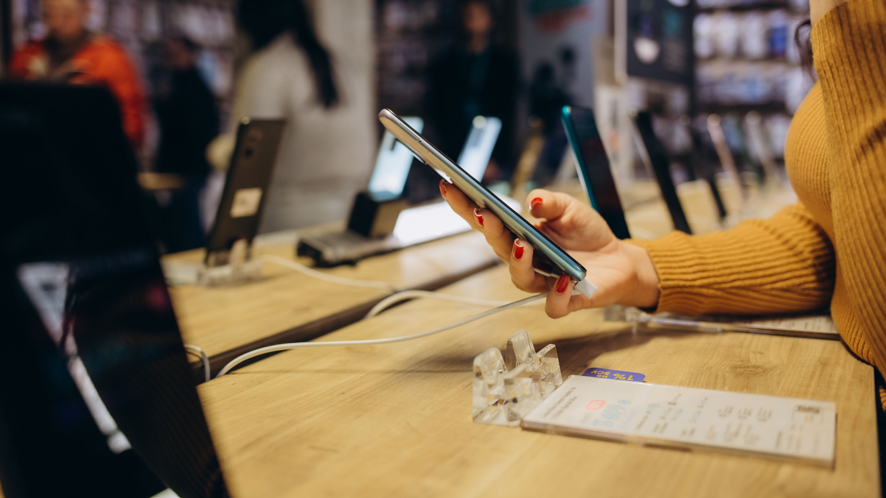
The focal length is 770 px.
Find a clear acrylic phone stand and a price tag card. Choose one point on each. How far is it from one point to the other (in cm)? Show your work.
Clear acrylic phone stand: at (513, 380), depth: about 40.0 cm
Price tag card: at (688, 418), depth: about 38.2 cm
Difference across the image: about 8.7 cm
Depth difference = 40.0 - 38.2 = 1.8 cm
Distance = sqrt(difference across the image^2 + depth difference^2) = sqrt(8.7^2 + 1.8^2) = 8.9 cm
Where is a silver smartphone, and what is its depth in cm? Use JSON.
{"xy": [490, 203], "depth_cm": 43.7}
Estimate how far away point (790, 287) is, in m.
0.55
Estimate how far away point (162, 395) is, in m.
0.33
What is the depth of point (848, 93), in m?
0.43
